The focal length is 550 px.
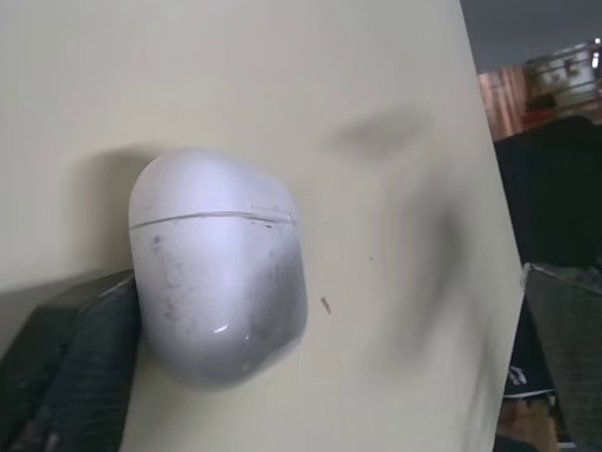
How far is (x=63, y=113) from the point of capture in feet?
0.293

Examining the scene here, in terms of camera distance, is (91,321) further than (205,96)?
No

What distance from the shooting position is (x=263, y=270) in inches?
3.51

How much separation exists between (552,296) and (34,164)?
0.087m

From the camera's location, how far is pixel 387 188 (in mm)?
230

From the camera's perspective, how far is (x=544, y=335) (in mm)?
97

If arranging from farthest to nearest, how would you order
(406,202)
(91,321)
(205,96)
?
(406,202) → (205,96) → (91,321)

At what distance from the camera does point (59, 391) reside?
6.2 centimetres

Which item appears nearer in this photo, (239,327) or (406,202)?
(239,327)

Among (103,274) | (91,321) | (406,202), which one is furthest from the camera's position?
(406,202)

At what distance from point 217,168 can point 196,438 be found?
5.0 cm

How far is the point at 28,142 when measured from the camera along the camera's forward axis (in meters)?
0.083

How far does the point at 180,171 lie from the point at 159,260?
1.5cm

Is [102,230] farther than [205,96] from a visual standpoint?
No

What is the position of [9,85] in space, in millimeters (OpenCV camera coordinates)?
(-44, -21, 82)

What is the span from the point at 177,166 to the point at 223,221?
0.013m

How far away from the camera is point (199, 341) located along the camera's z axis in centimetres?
8.3

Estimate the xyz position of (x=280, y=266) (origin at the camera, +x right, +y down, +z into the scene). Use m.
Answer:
(-0.004, 0.007, 0.092)

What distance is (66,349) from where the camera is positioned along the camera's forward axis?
2.54 inches

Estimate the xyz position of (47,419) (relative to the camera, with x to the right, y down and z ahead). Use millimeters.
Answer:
(-28, 22, 60)

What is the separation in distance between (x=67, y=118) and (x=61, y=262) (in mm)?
24

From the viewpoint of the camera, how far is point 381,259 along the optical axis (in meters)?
0.211
